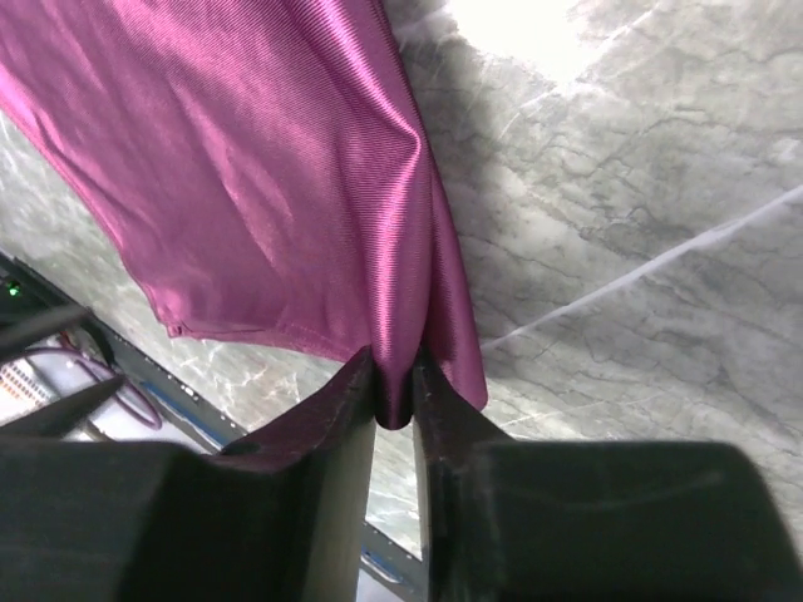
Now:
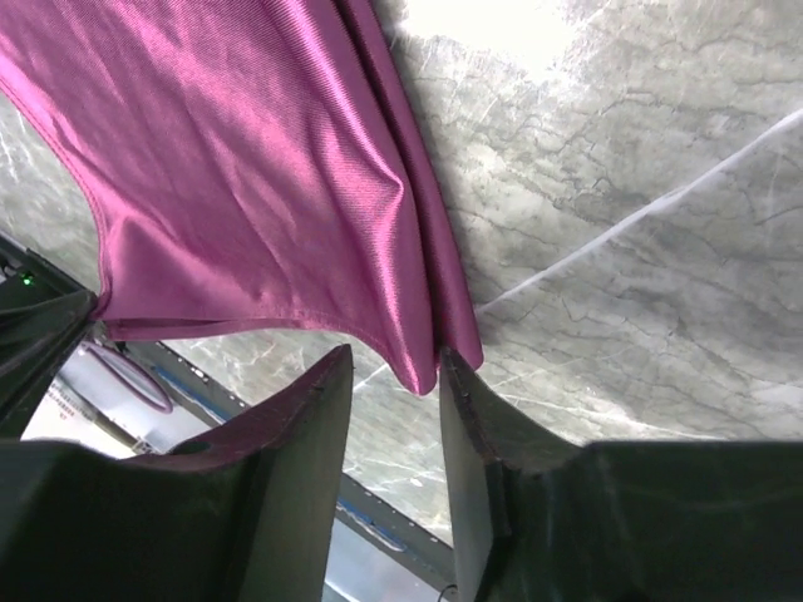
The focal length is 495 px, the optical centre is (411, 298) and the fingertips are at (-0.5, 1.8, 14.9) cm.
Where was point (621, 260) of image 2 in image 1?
[656, 298]
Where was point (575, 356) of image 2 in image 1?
[596, 399]
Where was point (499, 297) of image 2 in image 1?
[513, 332]
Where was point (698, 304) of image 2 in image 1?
[745, 351]
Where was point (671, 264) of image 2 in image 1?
[716, 305]
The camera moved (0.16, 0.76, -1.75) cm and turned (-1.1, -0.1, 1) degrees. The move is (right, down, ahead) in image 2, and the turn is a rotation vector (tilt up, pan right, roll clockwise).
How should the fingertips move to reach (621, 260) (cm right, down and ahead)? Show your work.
Same point in image 1: (656, 298)
Lens distortion: small
With the camera's turn undone = (656, 298) rotated by (1.1, 0.1, -1) degrees = (657, 284)
Shift in x = 657 - 621 = 36 px
Pixels from centre = 657 - 411 = 246 px
Depth = (focal length * move right - pixels from centre * move ahead) / shift = (495 * 0.16 - 246 * (-1.75)) / 36 = (79.2 - (-430.5)) / 36 = 509.7 / 36 = 14.2 cm
Right of the camera = (x - centre x) * depth / focal length = (621 - 411) * 14.2 / 495 = 6.0 cm
Down from the camera = (y - centre y) * depth / focal length = (260 - 298) * 14.2 / 495 = -1.1 cm
Offset = (right, down, depth) - fingertips = (6.0, -1.1, 14.2) - (-0.5, 1.8, 14.9) = (6.5, -2.9, -0.7) cm
Would closing now pinch that exact spot? no
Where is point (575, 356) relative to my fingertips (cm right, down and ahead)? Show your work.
Same point in image 1: (596, 399)
Lens distortion: small
With the camera's turn undone = (596, 399) rotated by (1.1, 0.1, -1) degrees = (598, 386)
Shift in y = 386 - 356 = 30 px
Pixels from centre = 386 - 298 = 88 px
Depth = (focal length * move down - pixels from centre * move ahead) / shift = (495 * 0.76 - 88 * (-1.75)) / 30 = (376.2 - (-154)) / 30 = 530.2 / 30 = 17.7 cm
Right of the camera = (x - centre x) * depth / focal length = (575 - 411) * 17.7 / 495 = 5.9 cm
Down from the camera = (y - centre y) * depth / focal length = (356 - 298) * 17.7 / 495 = 2.1 cm
Offset = (right, down, depth) - fingertips = (5.9, 2.1, 17.7) - (-0.5, 1.8, 14.9) = (6.4, 0.3, 2.8) cm
Would closing now pinch that exact spot? no
